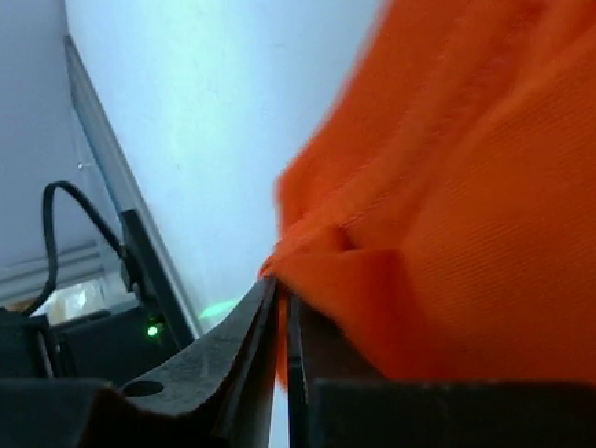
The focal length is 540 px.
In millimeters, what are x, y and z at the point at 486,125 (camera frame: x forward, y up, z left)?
(80, 15, -28)

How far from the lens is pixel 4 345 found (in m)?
0.30

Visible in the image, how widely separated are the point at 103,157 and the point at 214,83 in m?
0.30

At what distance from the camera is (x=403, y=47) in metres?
0.10

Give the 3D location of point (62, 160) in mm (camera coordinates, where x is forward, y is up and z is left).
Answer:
(584, 69, 255)

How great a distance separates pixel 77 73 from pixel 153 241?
206 millimetres

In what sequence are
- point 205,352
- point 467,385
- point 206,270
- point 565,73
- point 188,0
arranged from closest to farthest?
point 467,385 → point 565,73 → point 205,352 → point 188,0 → point 206,270

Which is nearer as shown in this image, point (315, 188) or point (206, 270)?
point (315, 188)

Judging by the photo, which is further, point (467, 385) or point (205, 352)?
point (205, 352)

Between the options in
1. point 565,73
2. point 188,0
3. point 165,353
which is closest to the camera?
point 565,73

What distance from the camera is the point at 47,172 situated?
1.917 ft

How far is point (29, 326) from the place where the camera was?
315 millimetres

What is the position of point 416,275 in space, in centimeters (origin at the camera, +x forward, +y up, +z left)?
(10.0, -1.0, -2.2)

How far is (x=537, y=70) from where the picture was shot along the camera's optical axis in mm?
73

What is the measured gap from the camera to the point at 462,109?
0.09 metres

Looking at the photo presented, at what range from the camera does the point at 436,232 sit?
0.09m

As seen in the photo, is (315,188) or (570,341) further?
(315,188)

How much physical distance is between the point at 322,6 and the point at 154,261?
26.9cm

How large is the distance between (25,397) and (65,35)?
0.53 m

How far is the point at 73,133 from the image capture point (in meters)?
0.57

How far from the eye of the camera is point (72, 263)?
2.047ft

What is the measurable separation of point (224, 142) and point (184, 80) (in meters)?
0.04

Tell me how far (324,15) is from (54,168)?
54.1cm
